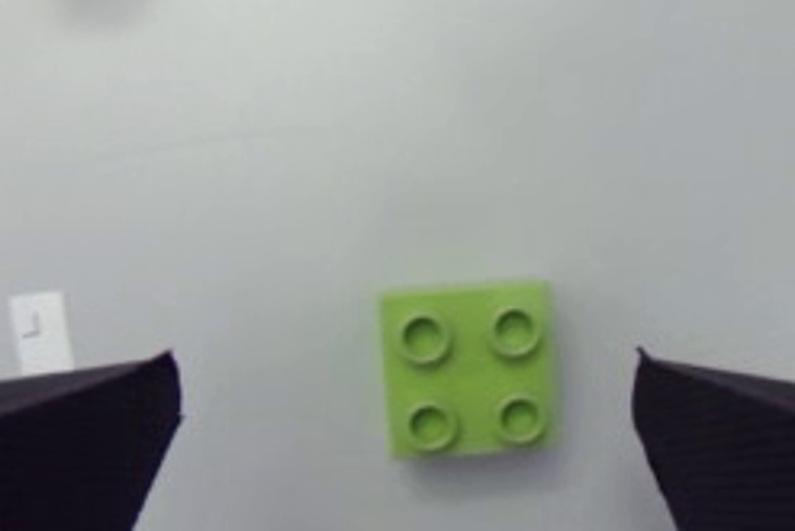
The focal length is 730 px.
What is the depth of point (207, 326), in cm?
14.9
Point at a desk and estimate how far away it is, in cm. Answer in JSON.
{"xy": [696, 46], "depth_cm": 15.0}
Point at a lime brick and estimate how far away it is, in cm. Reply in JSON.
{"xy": [468, 371], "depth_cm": 12.8}
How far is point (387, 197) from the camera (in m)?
0.150
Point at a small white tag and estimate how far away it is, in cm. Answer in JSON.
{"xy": [37, 333], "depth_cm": 15.0}
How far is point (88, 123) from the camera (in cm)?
15.3
